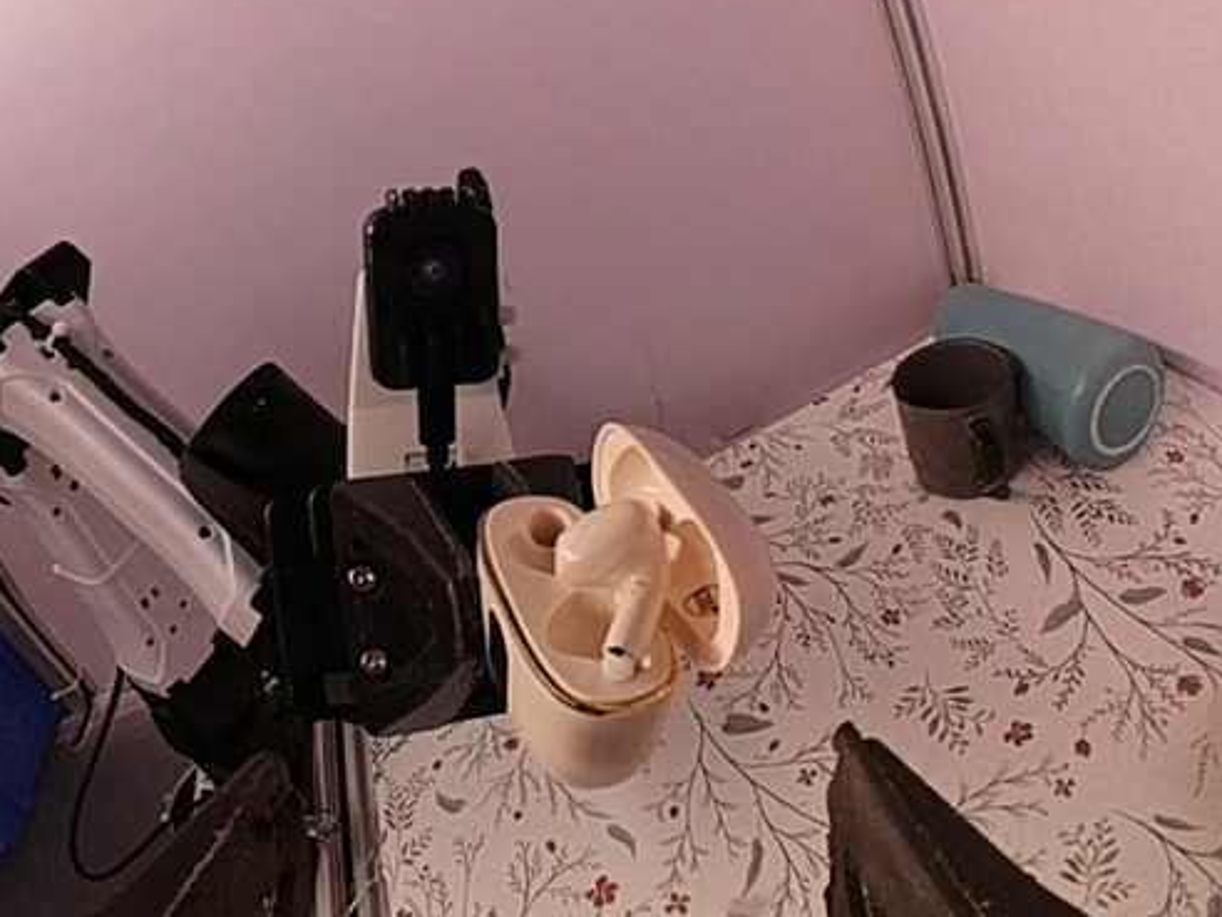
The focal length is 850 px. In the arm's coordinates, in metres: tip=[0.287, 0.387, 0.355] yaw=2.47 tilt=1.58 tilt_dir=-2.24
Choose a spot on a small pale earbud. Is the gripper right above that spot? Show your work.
Small pale earbud: pixel (614, 545)
Spot straight below the gripper: below the image
Error right in the image ≈ 0.010 m
Error up in the image ≈ 0.044 m
Image right, in the arm's axes = (cos(yaw), sin(yaw)) = (cos(2.47), sin(2.47)) = (-0.783, 0.622)
Image up, in the arm's axes = (-sin(yaw), cos(yaw)) = (-0.622, -0.783)
Move = error right × image right + error up × image up = 0.010 × (-0.783, 0.622) + 0.044 × (-0.622, -0.783) = (-0.035, -0.028) m
Target = tip + move = (0.287, 0.387) + (-0.035, -0.028) = (0.252, 0.359) m
Distance to move = √((-0.035)² + (-0.028)²) = 0.045 m
Lined up (within 0.02 m)? 0.045 ≥ 0.02, so no
